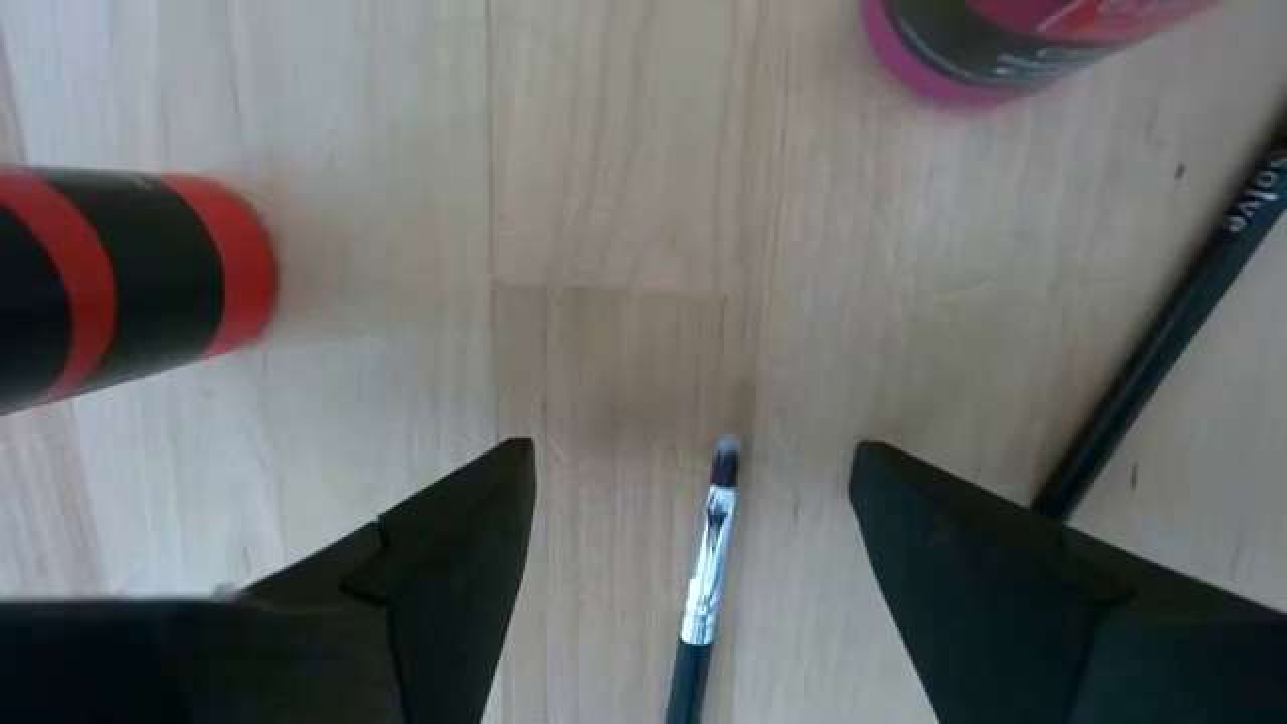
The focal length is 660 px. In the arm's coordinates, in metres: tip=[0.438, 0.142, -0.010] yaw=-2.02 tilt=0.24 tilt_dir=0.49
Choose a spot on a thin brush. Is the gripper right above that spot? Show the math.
Thin brush: at (702, 584)
Going straight down, the gripper lands at: (705, 463)
Error right in the picture ≈ 0.000 m
Error up in the picture ≈ -0.023 m
Picture right, in the arm's axes = (cos(yaw), sin(yaw)) = (cos(-2.02), sin(-2.02)) = (-0.434, -0.901)
Picture up, in the arm's axes = (-sin(yaw), cos(yaw)) = (0.901, -0.434)
Move = error right × picture right + error up × picture up = 0.000 × (-0.434, -0.901) + (-0.023) × (0.901, -0.434) = (-0.021, 0.010) m
Goal = tip + move = (0.438, 0.142) + (-0.021, 0.010) = (0.417, 0.152) m
Length of the move = √((-0.021)² + 0.010²) = 0.023 m
Lined up (within 0.02 m)? 0.023 ≥ 0.02, so no
